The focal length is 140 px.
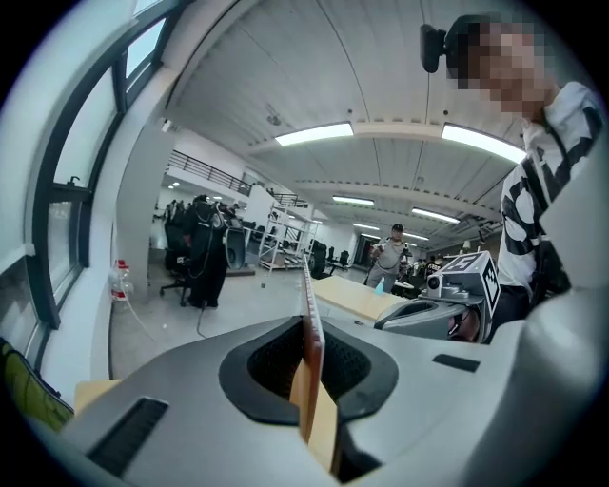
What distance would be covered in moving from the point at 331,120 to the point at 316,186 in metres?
2.40

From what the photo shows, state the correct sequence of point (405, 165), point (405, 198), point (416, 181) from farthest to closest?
1. point (405, 198)
2. point (416, 181)
3. point (405, 165)

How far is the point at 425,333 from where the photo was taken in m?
0.10

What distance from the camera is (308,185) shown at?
4122 millimetres

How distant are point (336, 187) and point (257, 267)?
3.11 meters

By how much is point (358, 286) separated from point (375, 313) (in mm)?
695

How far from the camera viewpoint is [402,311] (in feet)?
0.51

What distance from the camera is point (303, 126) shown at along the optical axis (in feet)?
6.17

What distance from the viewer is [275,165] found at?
3.42 meters

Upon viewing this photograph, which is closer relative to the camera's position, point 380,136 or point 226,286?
point 380,136

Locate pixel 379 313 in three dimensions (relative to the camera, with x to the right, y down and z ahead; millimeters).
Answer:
(545, 476, 911)

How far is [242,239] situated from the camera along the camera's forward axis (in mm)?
1565

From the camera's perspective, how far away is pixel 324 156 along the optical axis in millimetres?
2593

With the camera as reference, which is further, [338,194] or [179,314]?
[338,194]

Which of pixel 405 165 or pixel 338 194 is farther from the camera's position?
pixel 338 194

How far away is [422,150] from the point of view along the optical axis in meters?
1.53

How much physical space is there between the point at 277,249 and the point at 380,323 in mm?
3848

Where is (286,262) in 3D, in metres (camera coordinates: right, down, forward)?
(-0.508, 0.496, 4.463)

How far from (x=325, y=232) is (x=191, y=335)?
505.6 centimetres

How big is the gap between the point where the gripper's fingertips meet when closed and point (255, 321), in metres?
1.85

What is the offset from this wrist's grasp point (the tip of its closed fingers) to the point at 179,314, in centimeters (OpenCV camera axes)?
(-135.6, 68.0, 108.8)

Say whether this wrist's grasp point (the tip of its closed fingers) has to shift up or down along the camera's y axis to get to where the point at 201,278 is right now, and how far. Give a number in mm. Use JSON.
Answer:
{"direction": "down", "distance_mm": 297}

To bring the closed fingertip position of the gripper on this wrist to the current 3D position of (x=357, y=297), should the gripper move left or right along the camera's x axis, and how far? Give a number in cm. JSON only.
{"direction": "right", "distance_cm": 46.7}

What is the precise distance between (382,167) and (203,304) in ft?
11.88

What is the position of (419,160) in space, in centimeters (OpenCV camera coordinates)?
(188.0, -141.4, 174.9)

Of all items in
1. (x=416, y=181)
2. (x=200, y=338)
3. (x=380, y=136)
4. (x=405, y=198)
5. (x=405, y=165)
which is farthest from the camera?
(x=405, y=198)

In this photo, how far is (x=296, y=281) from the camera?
12.308 feet
